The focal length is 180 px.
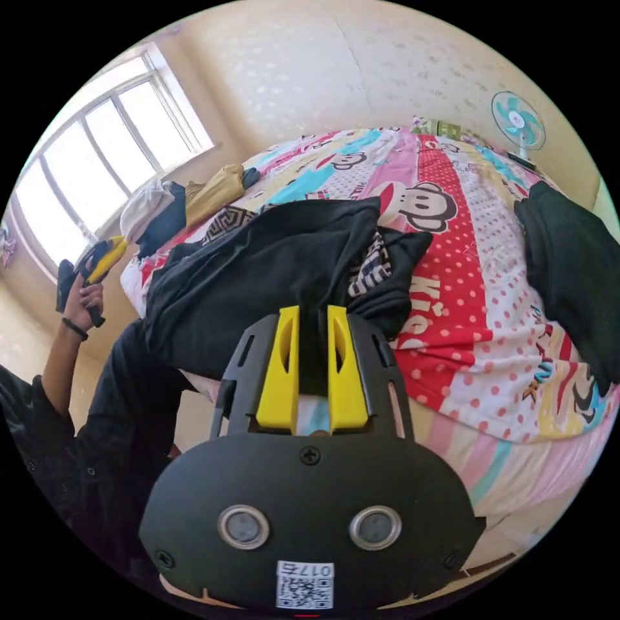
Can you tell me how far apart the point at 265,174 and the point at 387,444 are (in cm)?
85.5

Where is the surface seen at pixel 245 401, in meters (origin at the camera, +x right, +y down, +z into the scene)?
(-0.025, 0.033, 0.063)

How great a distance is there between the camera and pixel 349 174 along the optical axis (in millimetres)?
392

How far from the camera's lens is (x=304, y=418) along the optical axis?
129 millimetres

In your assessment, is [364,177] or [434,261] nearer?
[434,261]

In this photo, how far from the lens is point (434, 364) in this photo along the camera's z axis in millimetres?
117

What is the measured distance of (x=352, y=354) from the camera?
0.275 ft

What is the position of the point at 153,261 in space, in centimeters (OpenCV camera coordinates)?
(-51.6, -18.1, 44.5)

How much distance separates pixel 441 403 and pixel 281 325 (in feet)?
0.417

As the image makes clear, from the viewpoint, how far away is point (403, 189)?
290 millimetres

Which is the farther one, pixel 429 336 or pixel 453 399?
pixel 429 336

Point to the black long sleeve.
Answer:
(271, 271)

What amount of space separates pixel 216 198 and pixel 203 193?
0.100 meters

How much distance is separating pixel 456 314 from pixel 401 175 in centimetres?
40.5

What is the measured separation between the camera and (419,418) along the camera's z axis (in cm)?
10.6

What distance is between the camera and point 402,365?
0.126 metres

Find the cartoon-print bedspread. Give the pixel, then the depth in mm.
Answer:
(465, 271), 157 mm

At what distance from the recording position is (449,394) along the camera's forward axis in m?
0.103

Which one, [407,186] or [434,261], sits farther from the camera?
[407,186]
